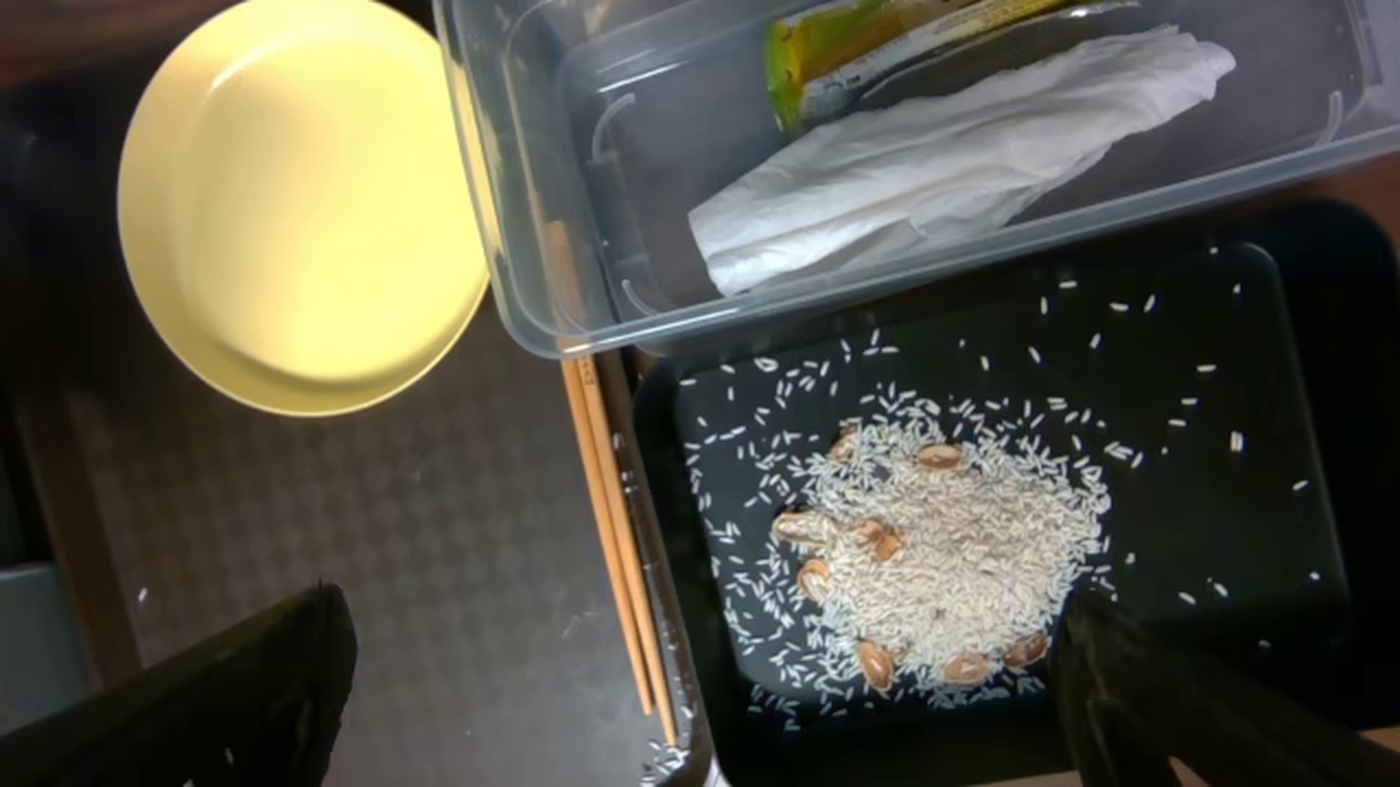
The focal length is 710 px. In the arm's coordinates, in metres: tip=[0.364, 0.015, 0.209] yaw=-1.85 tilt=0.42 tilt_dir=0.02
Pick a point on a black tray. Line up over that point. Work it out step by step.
Black tray: at (1212, 517)
Where the gripper would land: (760, 458)
Error right in the picture ≈ 0.183 m
Error up in the picture ≈ -0.020 m
Picture right, in the arm's axes = (cos(yaw), sin(yaw)) = (cos(-1.85), sin(-1.85)) = (-0.276, -0.961)
Picture up, in the arm's axes = (-sin(yaw), cos(yaw)) = (0.961, -0.276)
Move = error right · picture right + error up · picture up = 0.183 · (-0.276, -0.961) + (-0.020) · (0.961, -0.276) = (-0.070, -0.170) m
New position = tip + move = (0.364, 0.015) + (-0.070, -0.170) = (0.294, -0.155) m
Distance to move = √((-0.070)² + (-0.170)²) = 0.184 m
Lined up before moving (within 0.02 m)? 0.184 ≥ 0.02, so no
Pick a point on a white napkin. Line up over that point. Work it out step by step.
White napkin: at (926, 171)
Where the gripper would land: (760, 458)
Error right in the picture ≈ 0.062 m
Error up in the picture ≈ 0.113 m
Picture right, in the arm's axes = (cos(yaw), sin(yaw)) = (cos(-1.85), sin(-1.85)) = (-0.276, -0.961)
Picture up, in the arm's axes = (-sin(yaw), cos(yaw)) = (0.961, -0.276)
Move = error right · picture right + error up · picture up = 0.062 · (-0.276, -0.961) + 0.113 · (0.961, -0.276) = (0.091, -0.091) m
New position = tip + move = (0.364, 0.015) + (0.091, -0.091) = (0.455, -0.076) m
Distance to move = √(0.091² + (-0.091)²) = 0.129 m
Lined up before moving (within 0.02 m)? 0.129 ≥ 0.02, so no
